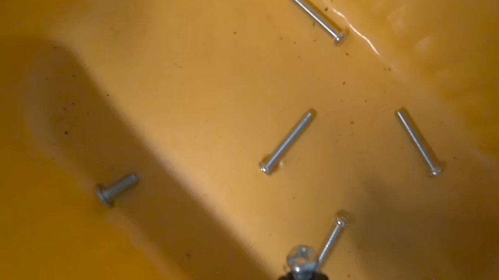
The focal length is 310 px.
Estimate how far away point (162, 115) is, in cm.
14.8
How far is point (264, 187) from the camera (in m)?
0.15
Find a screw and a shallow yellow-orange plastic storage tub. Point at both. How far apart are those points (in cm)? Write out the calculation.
Screw: at (268, 165), depth ≈ 14.7 cm
Shallow yellow-orange plastic storage tub: at (84, 39), depth ≈ 14.5 cm
Difference in the image plane ≈ 10.2 cm
Depth difference = 14.7 - 14.5 = 0.2 cm
Total distance = √(difference in the image plane² + depth difference²) = √(10.2² + 0.2²) = 10.2 cm
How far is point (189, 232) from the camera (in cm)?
14.4
